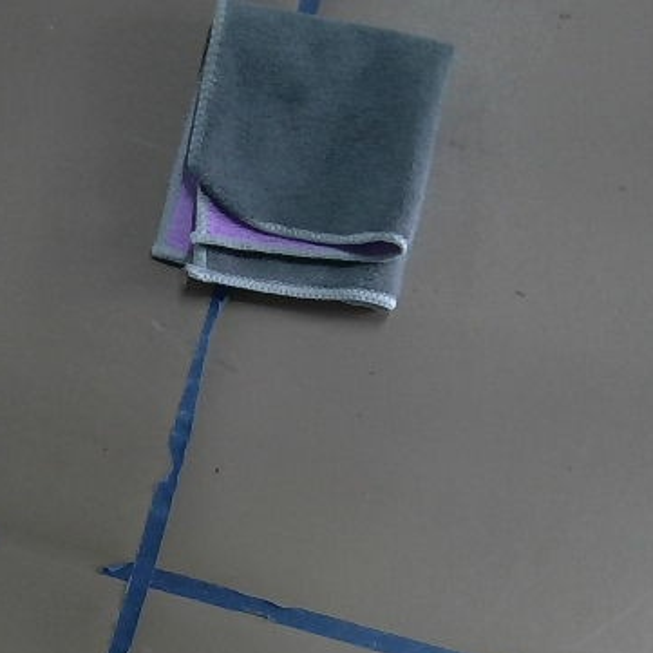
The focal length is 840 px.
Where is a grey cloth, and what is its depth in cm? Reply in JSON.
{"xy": [304, 161], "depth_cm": 40.1}
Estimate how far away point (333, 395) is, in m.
0.404
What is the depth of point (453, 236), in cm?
40.9
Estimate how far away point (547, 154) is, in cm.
41.2
